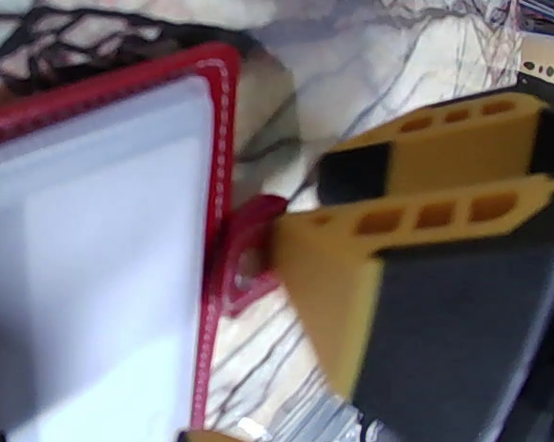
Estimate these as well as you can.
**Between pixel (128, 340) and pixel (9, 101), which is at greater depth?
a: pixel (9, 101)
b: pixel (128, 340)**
b

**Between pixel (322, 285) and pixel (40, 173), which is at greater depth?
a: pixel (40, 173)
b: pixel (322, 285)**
b

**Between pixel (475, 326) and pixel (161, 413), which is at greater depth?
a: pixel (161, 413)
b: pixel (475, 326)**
a

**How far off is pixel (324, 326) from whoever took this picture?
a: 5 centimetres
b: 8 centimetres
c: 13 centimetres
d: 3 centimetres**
c

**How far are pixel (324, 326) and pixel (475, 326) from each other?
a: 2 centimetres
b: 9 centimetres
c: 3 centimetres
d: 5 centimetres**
c

